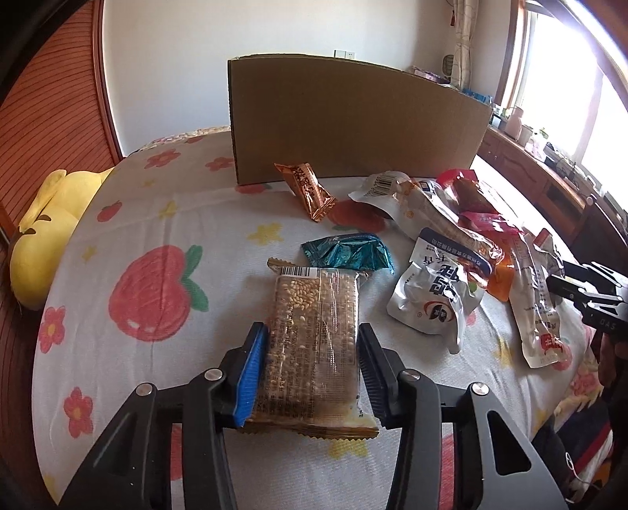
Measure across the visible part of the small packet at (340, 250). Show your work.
Physical span ≈ 5.6 cm
Opposite edges: (301, 247), (389, 254)
Span in the image = √((389 - 301)² + (254 - 247)²) = 88 px
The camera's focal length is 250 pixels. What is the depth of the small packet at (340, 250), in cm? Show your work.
Depth = focal length · physical span / span in the image = 250 · 5.6 / 88 = 15.9 cm
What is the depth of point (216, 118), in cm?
121.0
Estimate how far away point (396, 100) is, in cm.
16.1
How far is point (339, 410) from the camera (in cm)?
8.7
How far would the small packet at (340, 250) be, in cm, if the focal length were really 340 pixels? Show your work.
Depth = focal length · physical span / span in the image = 340 · 5.6 / 88 = 21.6 cm
